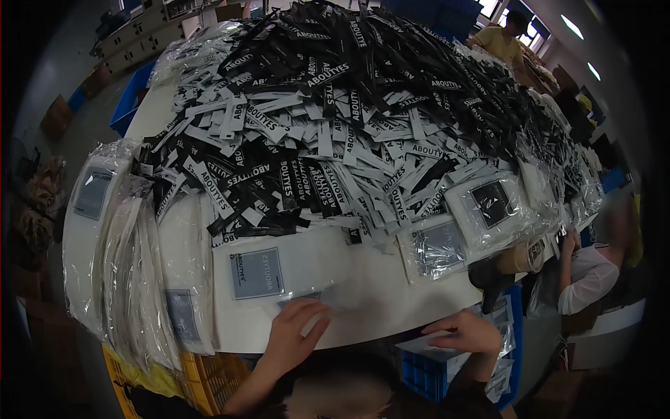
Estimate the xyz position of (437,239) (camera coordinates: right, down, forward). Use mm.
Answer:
(208, 61, 381)

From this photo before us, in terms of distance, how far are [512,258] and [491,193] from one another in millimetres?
200

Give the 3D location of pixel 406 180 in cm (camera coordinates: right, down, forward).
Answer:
(13.9, -5.3, 38.1)

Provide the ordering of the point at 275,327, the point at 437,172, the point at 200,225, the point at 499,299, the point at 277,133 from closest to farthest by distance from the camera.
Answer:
the point at 275,327 → the point at 277,133 → the point at 200,225 → the point at 437,172 → the point at 499,299

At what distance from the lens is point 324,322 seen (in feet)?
0.91

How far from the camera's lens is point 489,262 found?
1.294ft

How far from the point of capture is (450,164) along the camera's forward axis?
0.39 metres

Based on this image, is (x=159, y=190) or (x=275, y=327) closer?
(x=275, y=327)

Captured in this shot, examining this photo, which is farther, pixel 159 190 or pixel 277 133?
pixel 159 190

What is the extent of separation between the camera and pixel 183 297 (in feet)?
0.95

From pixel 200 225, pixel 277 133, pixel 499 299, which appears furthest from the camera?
pixel 499 299

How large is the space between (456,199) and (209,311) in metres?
0.51

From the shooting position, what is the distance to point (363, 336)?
354 mm

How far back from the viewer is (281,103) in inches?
12.60

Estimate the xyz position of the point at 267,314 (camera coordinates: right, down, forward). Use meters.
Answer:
(-0.114, 0.189, 0.338)

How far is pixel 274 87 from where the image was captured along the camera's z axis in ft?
1.01

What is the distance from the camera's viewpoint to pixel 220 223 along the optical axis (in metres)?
0.36

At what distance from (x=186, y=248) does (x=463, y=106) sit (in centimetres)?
60.3

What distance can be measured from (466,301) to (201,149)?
2.440 ft

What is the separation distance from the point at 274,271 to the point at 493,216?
0.43 meters

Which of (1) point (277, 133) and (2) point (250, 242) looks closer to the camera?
(1) point (277, 133)

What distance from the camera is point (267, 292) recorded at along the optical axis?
349 millimetres

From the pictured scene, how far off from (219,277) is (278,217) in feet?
0.54
